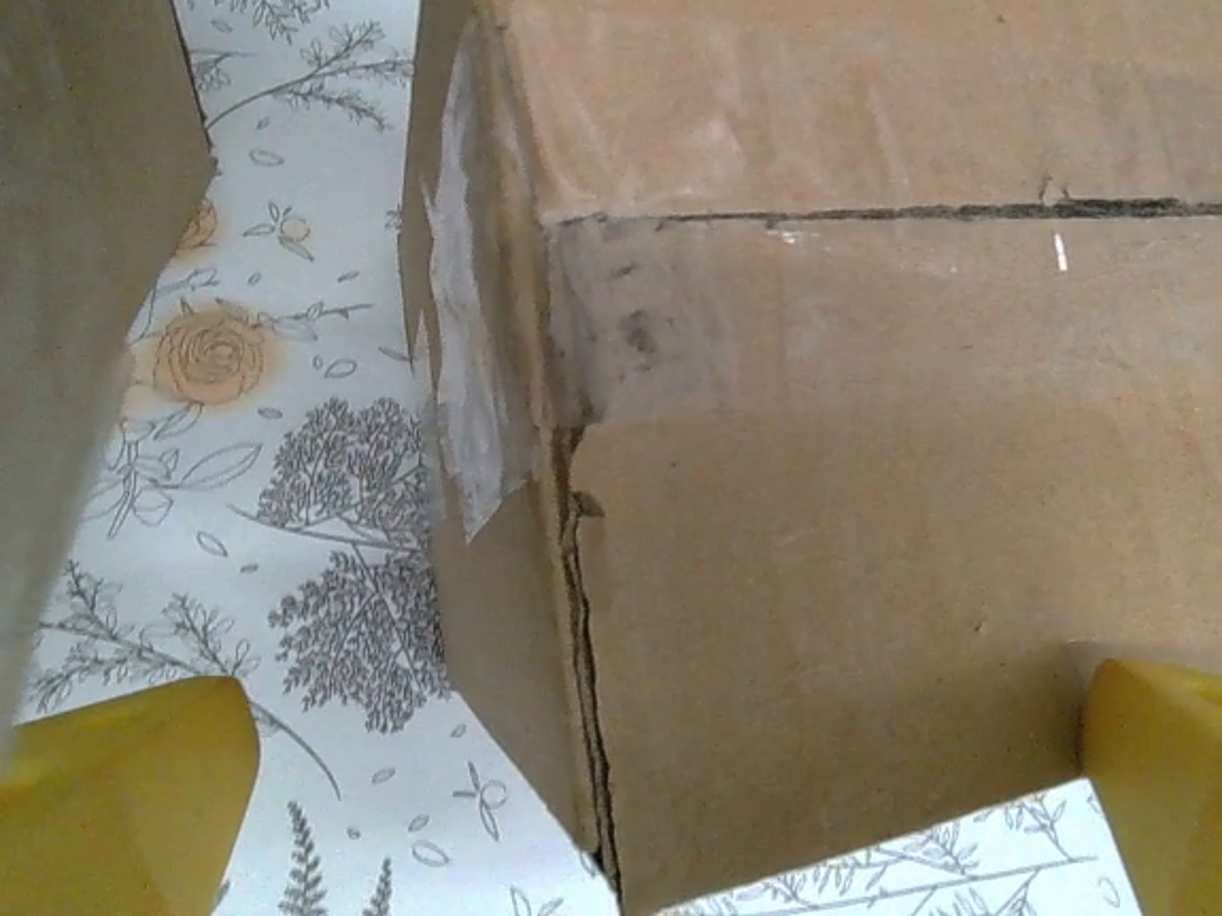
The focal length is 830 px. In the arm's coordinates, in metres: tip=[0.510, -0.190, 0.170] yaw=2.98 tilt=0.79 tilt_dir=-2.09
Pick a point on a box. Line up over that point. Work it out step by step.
Box: pixel (919, 428)
Spot straight below the gripper: (665, 710)
Gap right in the image ~ 0.026 m
Gap up in the image ~ 0.032 m
Image right, in the arm's axes = (cos(yaw), sin(yaw)) = (cos(2.98), sin(2.98)) = (-0.987, 0.161)
Image up, in the arm's axes = (-sin(yaw), cos(yaw)) = (-0.161, -0.987)
Move = gap right * image right + gap up * image up = 0.026 * (-0.987, 0.161) + 0.032 * (-0.161, -0.987) = (-0.031, -0.027) m
Goal = tip + move = (0.510, -0.190) + (-0.031, -0.027) = (0.479, -0.217) m
Length of the move = sqrt((-0.031)**2 + (-0.027)**2) = 0.041 m
Lined up to begin with (within 0.02 m)? 0.041 >= 0.02, so no
